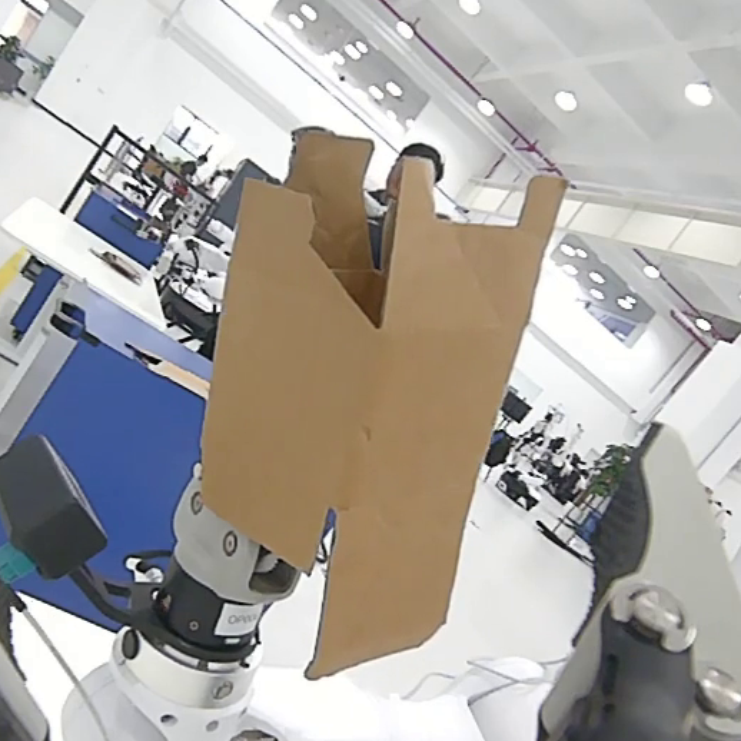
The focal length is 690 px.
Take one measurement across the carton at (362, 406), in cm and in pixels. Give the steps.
Real size ≈ 12.1 cm
Endpoints: (214, 366), (487, 441)
Size in the image = √((487 - 214)² + (441 - 366)²) = 283 px
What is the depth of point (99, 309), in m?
1.39
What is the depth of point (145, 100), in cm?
648.1
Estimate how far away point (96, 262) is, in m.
2.38
